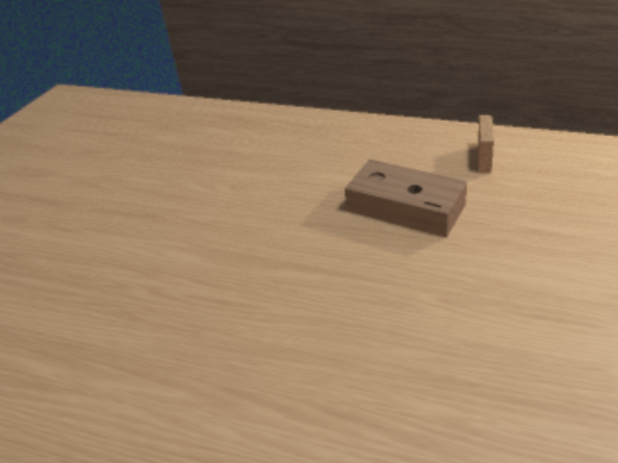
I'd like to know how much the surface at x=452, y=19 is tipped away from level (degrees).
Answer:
~90 degrees
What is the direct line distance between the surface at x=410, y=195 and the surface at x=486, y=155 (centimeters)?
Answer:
~11.8 cm
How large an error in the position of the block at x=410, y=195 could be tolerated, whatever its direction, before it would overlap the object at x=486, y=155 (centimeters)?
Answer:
~6.0 cm
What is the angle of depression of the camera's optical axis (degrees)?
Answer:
~40 degrees
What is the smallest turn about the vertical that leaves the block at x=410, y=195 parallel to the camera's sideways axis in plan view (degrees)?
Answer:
~30 degrees
